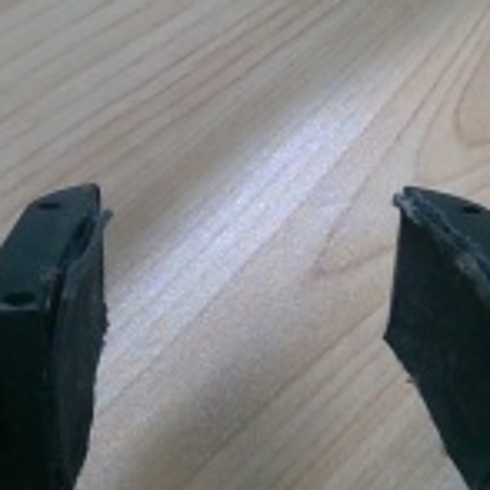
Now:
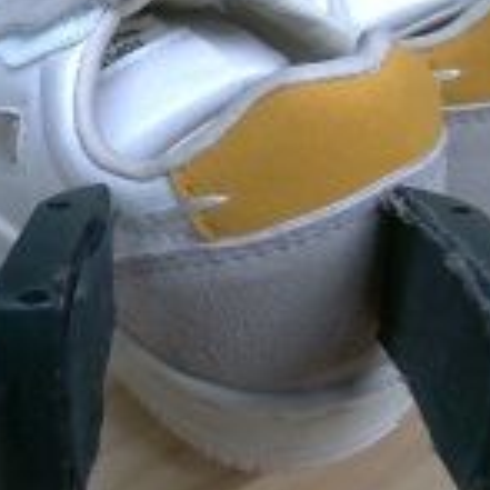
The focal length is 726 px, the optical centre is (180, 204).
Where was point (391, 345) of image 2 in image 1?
on the gripper
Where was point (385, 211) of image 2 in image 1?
moved
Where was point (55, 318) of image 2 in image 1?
on the gripper
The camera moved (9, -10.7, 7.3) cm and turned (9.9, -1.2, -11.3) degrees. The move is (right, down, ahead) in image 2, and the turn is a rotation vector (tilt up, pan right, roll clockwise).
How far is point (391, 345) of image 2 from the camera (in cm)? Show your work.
Same point in image 1: it moves with the camera, so can't triangulate
Depth by eye: about 9.7 cm
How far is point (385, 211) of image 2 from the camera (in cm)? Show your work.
Same point in image 1: it moved, so can't triangulate
Depth by eye: about 9.6 cm
